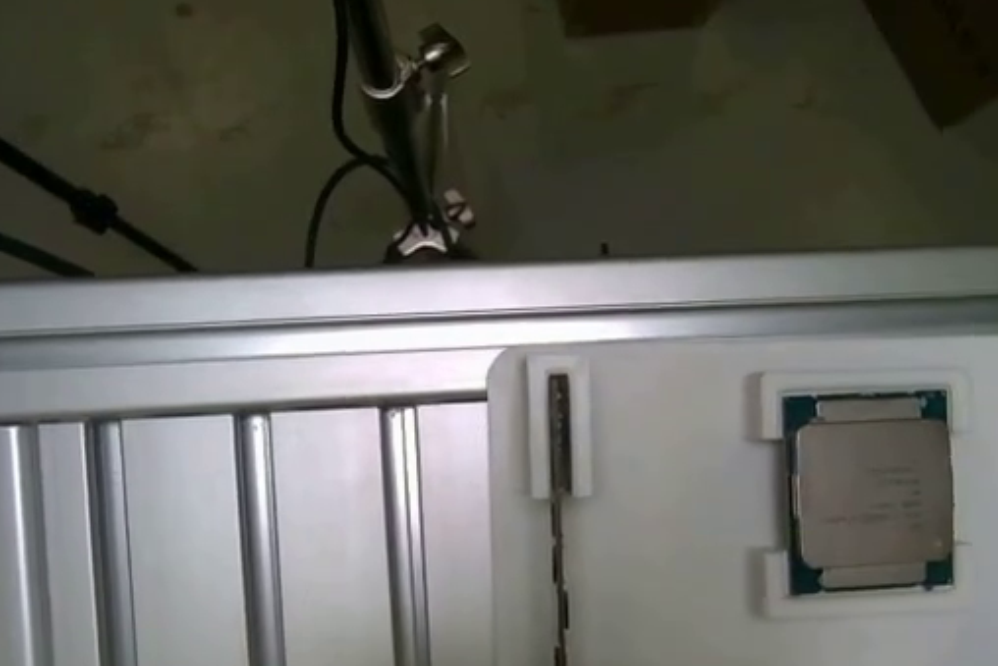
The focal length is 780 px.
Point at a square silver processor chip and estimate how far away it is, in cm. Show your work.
Pixel: (873, 460)
Endpoints: (869, 397), (875, 585)
Size in pixels = sqrt((875 - 869)**2 + (585 - 397)**2) = 188 px
True size ~ 5.0 cm
Distance from the camera = focal length * true size / size in pixels = 780 * 5.0 / 188 = 20.7 cm
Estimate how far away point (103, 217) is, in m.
0.716
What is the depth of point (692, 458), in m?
0.211
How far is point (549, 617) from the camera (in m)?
0.209
